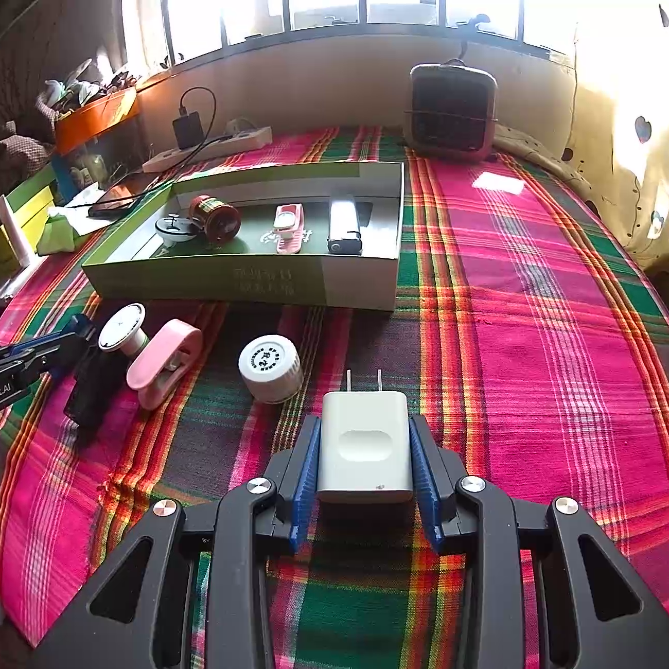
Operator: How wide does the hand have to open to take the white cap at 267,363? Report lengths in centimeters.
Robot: 2.6 cm
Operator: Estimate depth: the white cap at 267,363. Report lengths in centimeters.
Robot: 13.3 cm
